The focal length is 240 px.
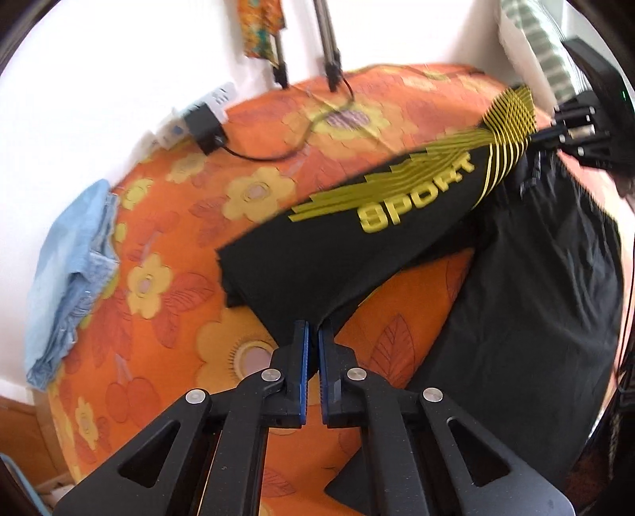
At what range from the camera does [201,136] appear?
247 mm

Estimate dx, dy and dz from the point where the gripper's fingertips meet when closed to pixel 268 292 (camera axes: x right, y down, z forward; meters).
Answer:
(-0.032, -0.014, 0.041)

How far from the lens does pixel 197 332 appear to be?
18.1 cm

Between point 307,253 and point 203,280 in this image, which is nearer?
point 307,253

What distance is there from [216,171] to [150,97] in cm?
20.5

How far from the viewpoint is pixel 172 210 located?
9.84 inches

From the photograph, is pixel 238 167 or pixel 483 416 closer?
pixel 483 416

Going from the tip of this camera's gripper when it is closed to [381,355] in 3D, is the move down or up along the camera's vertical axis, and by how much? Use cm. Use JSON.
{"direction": "down", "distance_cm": 2.8}

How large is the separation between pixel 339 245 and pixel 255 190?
0.390 feet

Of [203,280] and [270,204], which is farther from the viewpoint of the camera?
[270,204]

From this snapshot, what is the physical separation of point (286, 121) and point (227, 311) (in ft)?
0.840

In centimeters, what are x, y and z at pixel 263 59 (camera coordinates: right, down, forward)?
(-7.9, -32.7, 28.2)

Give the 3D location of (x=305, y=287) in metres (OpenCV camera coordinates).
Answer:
(-0.005, 0.016, 0.168)

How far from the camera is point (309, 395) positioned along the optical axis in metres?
0.149

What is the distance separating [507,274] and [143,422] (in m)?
0.345

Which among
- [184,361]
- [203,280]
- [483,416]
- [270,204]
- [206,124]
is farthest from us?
[206,124]

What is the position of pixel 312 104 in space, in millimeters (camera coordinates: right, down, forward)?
(-1, -236, 306)

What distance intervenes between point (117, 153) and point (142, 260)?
24.4 cm

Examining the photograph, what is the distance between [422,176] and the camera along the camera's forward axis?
18.1 centimetres

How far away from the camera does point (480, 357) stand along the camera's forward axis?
0.132 m

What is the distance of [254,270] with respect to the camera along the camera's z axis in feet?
0.588

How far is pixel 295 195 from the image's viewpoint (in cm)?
22.5

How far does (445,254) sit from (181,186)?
30.2 centimetres

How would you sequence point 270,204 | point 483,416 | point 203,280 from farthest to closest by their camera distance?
point 270,204, point 203,280, point 483,416

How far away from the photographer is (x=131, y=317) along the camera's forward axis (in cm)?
19.7

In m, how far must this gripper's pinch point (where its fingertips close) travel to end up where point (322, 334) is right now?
0.023

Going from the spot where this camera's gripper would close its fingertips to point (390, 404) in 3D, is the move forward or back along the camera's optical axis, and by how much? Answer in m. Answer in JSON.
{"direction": "back", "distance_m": 0.069}
